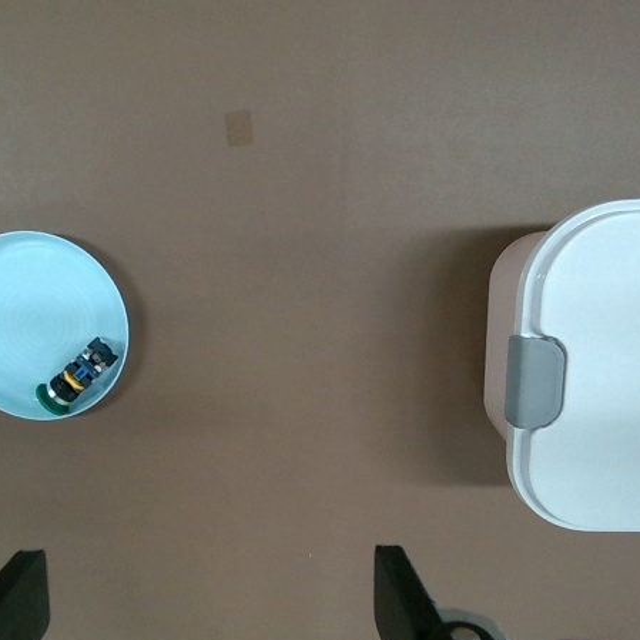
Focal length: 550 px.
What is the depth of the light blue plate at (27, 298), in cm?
55.6
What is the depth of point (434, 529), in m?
0.58
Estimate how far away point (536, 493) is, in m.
0.40
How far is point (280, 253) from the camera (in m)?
0.52
